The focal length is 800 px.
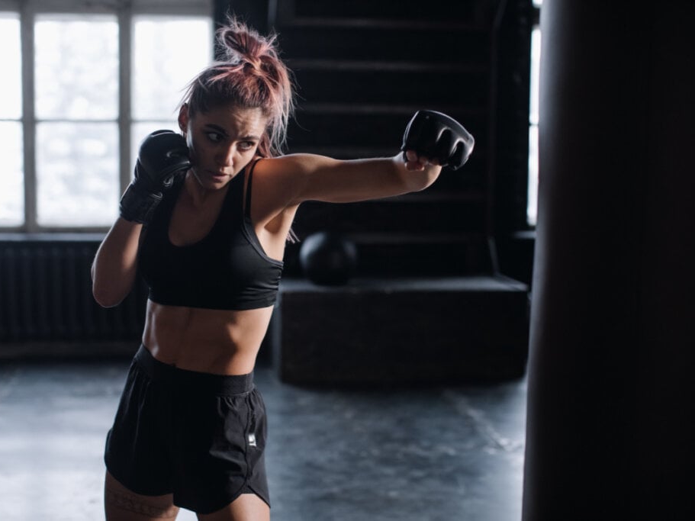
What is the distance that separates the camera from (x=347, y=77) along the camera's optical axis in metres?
5.63

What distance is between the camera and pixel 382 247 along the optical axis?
18.8 feet

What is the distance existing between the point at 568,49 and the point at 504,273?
4276 mm

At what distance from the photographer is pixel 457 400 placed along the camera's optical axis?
14.8 ft

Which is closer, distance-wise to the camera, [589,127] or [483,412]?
[589,127]

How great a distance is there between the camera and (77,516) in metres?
2.92

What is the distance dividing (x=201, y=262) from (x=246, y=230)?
0.38ft

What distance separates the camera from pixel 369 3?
5.66 meters

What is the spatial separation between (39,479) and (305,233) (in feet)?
8.84

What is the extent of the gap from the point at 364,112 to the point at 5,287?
9.01 ft

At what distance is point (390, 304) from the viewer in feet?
15.7

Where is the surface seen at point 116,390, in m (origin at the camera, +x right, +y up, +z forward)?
(-1.36, -0.77, 4.65)

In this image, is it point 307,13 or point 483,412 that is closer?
point 483,412

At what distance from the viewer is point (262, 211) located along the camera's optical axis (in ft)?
5.55

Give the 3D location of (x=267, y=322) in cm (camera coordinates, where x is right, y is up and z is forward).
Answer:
(-18, -14, 181)

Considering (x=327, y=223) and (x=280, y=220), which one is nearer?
(x=280, y=220)

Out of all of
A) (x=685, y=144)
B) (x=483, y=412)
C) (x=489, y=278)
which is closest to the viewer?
(x=685, y=144)

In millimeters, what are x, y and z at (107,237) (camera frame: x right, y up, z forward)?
(-507, 48, 1672)

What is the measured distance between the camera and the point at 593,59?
158 centimetres

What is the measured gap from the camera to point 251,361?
176 cm

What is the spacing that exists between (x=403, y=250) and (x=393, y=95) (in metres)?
1.11

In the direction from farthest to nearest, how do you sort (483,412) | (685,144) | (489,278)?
(489,278) → (483,412) → (685,144)

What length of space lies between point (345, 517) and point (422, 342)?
6.64ft
